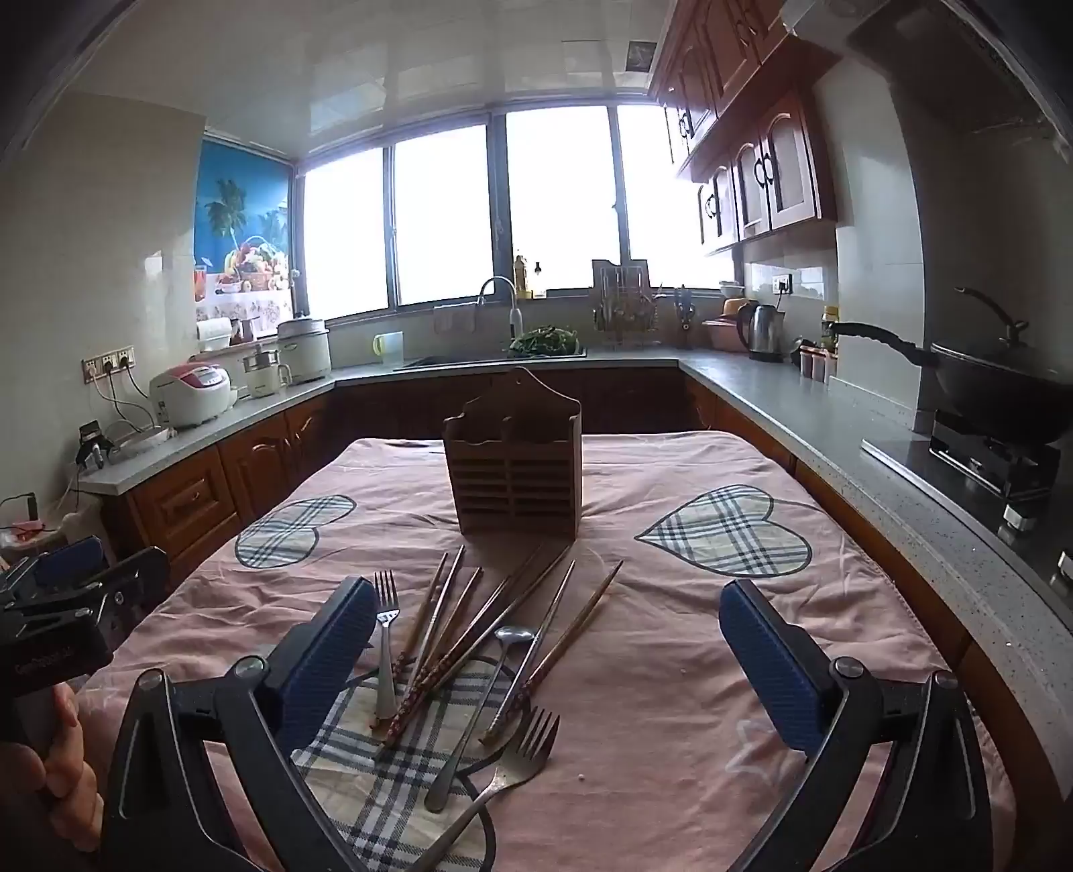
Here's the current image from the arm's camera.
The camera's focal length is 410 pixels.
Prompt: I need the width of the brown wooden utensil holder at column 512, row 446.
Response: 14.9 cm

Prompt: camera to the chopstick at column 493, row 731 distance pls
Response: 22.4 cm

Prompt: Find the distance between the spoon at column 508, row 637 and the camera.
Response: 31.2 cm

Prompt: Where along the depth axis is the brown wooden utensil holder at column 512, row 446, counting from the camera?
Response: 43.5 cm

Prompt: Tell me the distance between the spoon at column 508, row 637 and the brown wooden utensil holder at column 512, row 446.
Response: 20.0 cm

